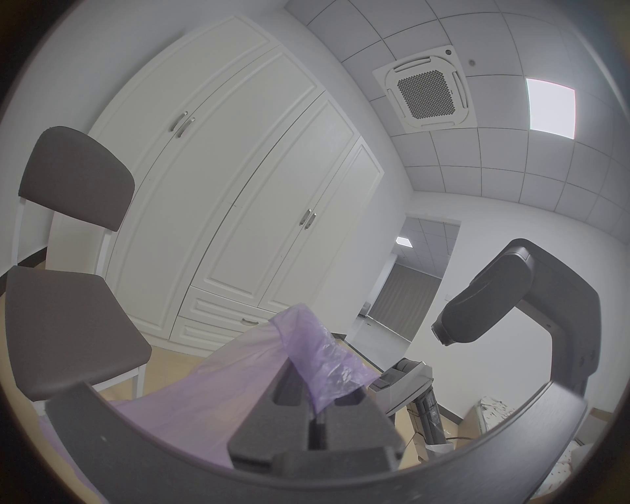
depth reading for pixel <385, 317>: 5.36m
pixel <195, 324> or pixel <449, 294> in front: Pixel <195, 324>
closer to camera (pixel <253, 267> vs pixel <447, 159>): Pixel <253, 267>
closer to viewer pixel <235, 270> vs pixel <388, 171>: Pixel <235, 270>
pixel <449, 294> to pixel <253, 267> dist: 2.29m
